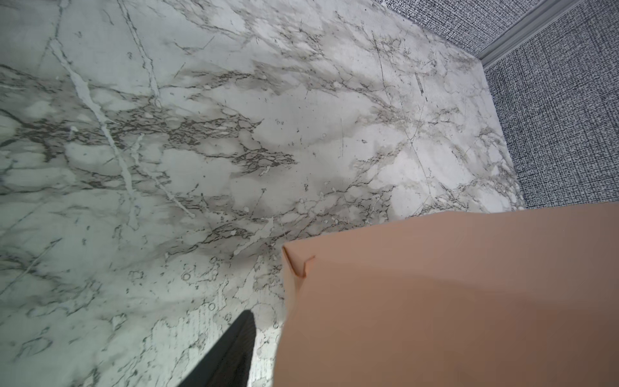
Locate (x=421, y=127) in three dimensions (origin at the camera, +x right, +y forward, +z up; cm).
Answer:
(17.9, 36.9, 11.1)

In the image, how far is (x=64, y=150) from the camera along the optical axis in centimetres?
15.8

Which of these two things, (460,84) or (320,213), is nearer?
(320,213)

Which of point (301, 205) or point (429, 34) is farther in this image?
point (429, 34)

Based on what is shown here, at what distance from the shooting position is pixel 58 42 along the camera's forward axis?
173 mm

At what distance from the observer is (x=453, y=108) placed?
1.439ft

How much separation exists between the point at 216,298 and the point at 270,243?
0.062 meters

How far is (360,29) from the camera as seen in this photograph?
367 mm

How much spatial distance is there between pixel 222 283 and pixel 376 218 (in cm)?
18.6

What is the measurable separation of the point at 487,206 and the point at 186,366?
0.495 metres

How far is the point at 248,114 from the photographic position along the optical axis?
23.3 centimetres

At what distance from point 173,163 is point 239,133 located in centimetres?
6.6

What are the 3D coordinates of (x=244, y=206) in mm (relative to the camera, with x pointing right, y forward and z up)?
(-69, 206, -8)

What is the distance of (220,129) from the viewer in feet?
0.704

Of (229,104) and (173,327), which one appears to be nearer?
(173,327)

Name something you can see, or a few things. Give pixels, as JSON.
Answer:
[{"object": "box wall", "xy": [435, 302]}]

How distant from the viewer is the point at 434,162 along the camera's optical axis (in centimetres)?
36.3

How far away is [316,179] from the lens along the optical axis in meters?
0.249
